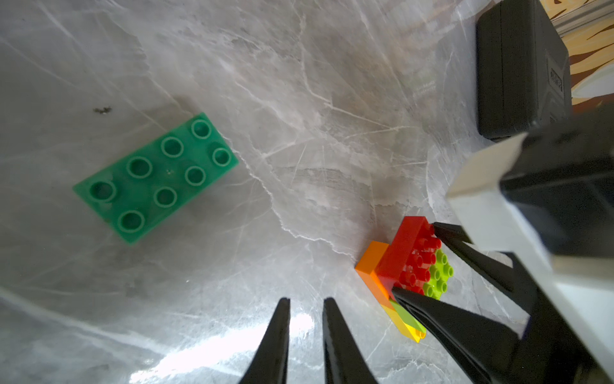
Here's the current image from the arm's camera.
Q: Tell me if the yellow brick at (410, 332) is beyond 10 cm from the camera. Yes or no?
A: yes
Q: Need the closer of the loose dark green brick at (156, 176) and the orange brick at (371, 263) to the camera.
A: loose dark green brick
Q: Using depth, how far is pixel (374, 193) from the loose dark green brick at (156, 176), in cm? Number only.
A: 17.5
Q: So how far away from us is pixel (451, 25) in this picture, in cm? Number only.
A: 30.5
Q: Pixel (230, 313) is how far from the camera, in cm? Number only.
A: 13.7
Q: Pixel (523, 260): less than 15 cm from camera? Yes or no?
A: yes
